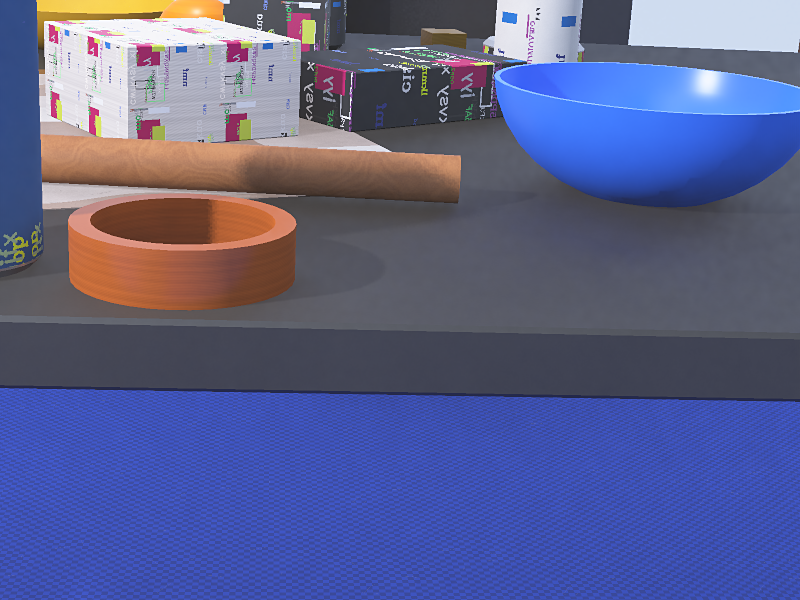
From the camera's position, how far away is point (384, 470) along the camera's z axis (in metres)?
2.150

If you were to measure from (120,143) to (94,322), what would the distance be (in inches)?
8.22

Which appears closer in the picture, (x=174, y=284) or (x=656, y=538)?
(x=174, y=284)

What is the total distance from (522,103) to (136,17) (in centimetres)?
53.3

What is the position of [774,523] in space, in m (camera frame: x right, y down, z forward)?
(0.567, 0.338, 2.044)

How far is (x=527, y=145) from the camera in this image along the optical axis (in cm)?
73.3

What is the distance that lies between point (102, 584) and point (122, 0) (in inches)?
32.64

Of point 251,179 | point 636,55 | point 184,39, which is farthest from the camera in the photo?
point 636,55

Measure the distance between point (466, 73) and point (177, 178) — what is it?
30.6 centimetres

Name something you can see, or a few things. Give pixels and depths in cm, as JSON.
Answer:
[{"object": "box", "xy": [399, 86], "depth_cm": 90.2}]

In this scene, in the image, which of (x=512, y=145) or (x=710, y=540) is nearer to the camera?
(x=512, y=145)

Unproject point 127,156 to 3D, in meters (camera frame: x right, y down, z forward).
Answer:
(-0.140, -0.073, 0.692)

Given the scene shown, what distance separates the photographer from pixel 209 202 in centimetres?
59.6

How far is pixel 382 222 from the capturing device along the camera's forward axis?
669mm

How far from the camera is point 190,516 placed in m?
1.966

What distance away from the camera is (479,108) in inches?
37.58

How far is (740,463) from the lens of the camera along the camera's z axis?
88.56 inches

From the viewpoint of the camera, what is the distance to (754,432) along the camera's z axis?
238.0 cm
